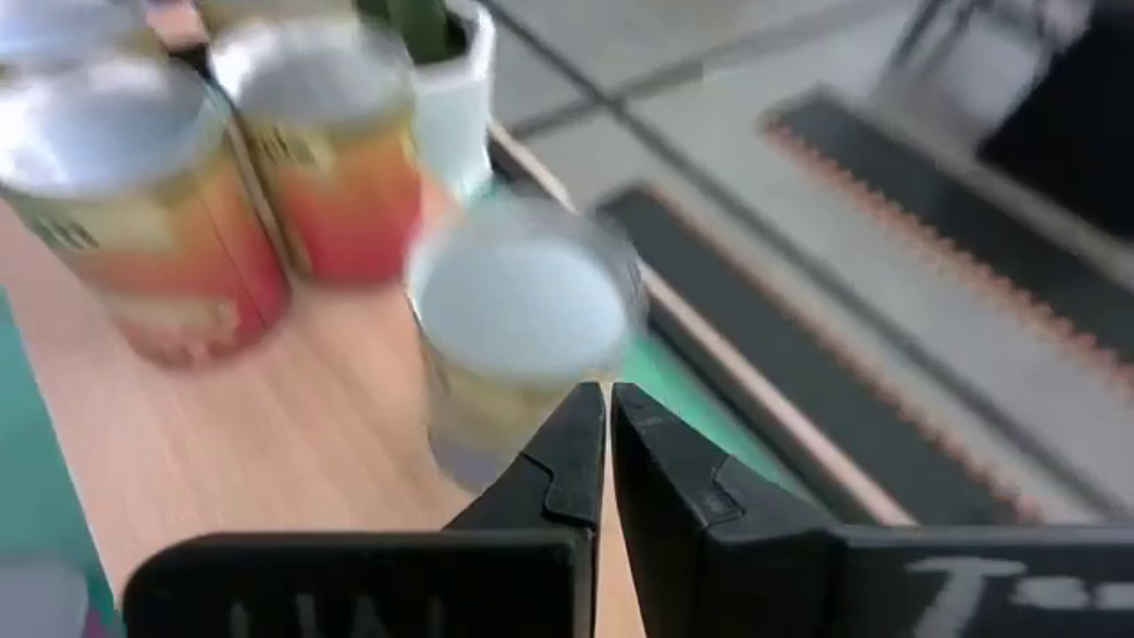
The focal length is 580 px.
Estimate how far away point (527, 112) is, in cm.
199.2
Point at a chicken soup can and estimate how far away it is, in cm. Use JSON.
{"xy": [521, 275], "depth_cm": 16.9}
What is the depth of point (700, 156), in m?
1.96
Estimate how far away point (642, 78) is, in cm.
219.5
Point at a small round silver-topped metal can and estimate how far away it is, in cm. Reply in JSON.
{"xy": [57, 32], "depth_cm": 20.3}
